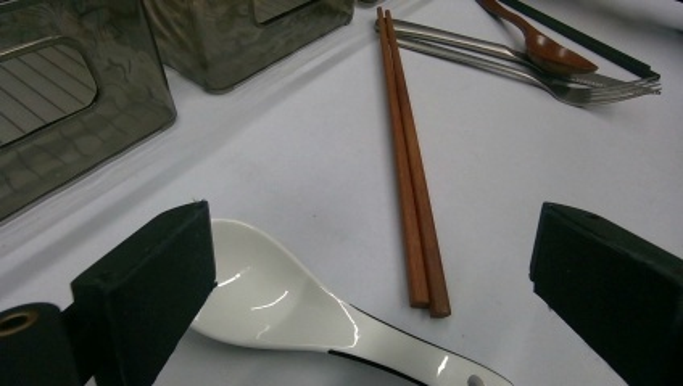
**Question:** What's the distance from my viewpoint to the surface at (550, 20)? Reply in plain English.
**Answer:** The depth of the surface at (550, 20) is 33.9 cm.

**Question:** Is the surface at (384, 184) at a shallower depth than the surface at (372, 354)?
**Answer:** no

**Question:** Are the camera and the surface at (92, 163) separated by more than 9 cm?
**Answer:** yes

